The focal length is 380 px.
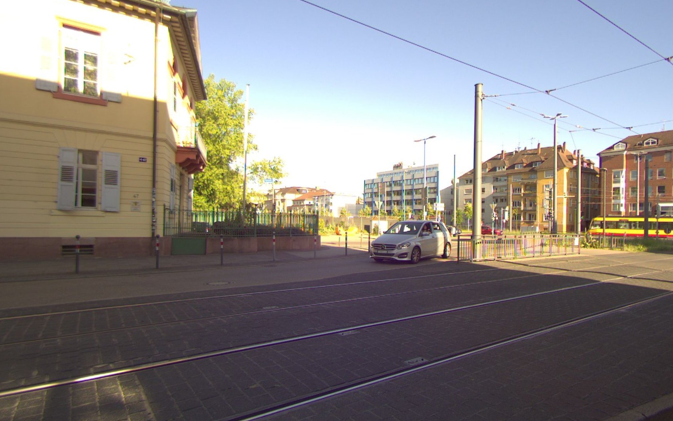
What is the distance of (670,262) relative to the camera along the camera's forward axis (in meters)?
13.5

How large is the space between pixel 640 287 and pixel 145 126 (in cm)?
1586

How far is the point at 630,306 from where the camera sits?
6.33 meters

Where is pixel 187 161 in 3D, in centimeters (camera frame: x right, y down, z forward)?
(-775, -246, 2007)

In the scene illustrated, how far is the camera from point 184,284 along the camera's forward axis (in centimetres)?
832

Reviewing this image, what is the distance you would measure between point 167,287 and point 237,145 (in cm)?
4661

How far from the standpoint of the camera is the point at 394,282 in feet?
27.9

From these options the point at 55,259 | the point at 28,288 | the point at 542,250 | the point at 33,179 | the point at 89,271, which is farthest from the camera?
the point at 542,250

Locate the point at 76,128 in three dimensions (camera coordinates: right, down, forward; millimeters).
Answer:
(-8941, -2708, 13310)

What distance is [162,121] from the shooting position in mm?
14735

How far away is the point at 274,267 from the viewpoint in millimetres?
11465

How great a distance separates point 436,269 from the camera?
35.4 feet

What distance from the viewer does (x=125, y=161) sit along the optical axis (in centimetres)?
1406

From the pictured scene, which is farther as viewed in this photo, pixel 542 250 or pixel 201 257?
pixel 542 250

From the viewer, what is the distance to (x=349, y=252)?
16.6 metres

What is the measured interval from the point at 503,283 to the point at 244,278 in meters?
6.02

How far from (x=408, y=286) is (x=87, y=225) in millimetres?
11569

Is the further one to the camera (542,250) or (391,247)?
(542,250)

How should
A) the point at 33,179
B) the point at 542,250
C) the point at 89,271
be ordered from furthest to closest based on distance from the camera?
the point at 542,250, the point at 33,179, the point at 89,271

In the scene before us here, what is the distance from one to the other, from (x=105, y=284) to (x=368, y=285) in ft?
18.7

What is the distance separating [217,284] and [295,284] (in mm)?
1637

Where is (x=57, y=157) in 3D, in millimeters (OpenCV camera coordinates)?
(-9342, -1686, 12954)

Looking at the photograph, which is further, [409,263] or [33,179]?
[33,179]
